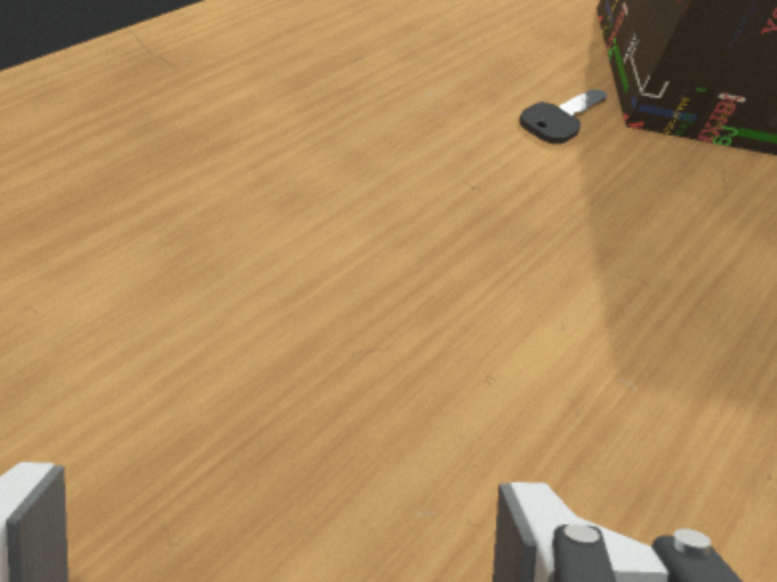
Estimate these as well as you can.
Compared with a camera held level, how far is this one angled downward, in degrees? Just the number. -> 47
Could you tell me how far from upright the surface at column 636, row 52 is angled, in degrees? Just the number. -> 0
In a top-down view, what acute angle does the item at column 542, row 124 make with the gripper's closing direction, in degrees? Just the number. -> 44
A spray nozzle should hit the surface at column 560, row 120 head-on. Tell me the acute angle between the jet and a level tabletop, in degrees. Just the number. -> 89
